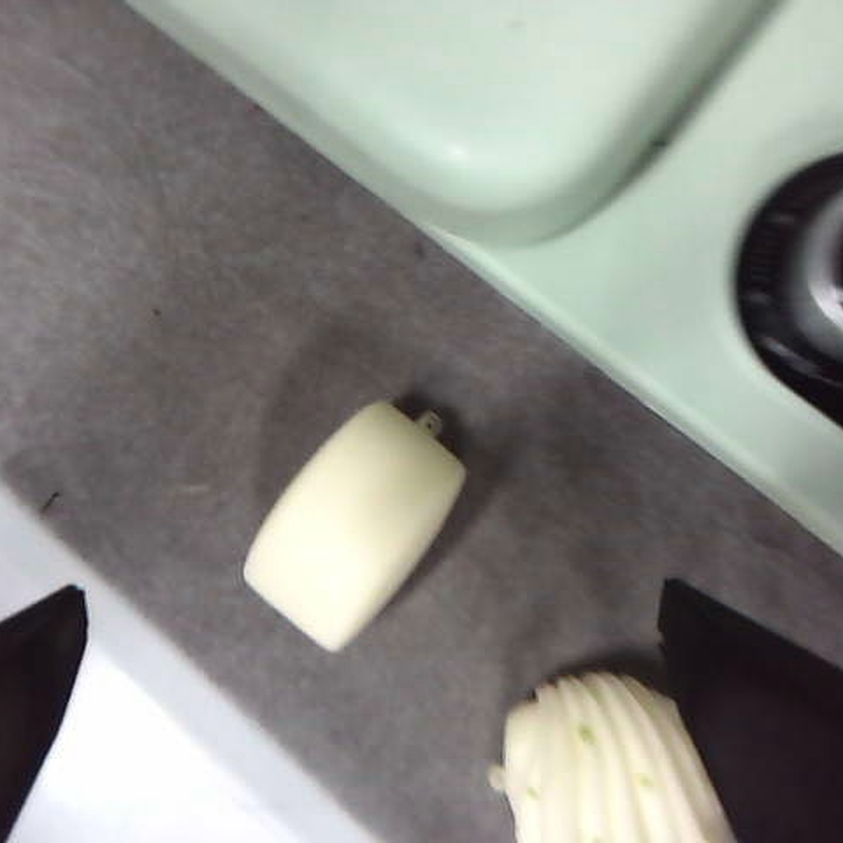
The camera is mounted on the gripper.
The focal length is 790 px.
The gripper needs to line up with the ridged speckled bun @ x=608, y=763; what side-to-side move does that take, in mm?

Just about 55 mm right.

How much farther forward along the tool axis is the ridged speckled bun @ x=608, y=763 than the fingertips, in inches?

Around 1.7 in forward.

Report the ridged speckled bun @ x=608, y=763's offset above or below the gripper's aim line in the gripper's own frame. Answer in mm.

The gripper should go 73 mm down.

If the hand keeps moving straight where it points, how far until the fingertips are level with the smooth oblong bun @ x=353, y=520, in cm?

Still 6.6 cm.

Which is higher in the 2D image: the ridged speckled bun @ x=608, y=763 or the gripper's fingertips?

The gripper's fingertips are higher in the 2D image.

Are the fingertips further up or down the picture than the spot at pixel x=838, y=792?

In the picture, the fingertips appear further up.

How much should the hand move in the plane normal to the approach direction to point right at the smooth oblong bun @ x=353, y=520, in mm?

Shift 5 mm left and 20 mm down.

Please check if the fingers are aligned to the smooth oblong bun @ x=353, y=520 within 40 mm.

yep

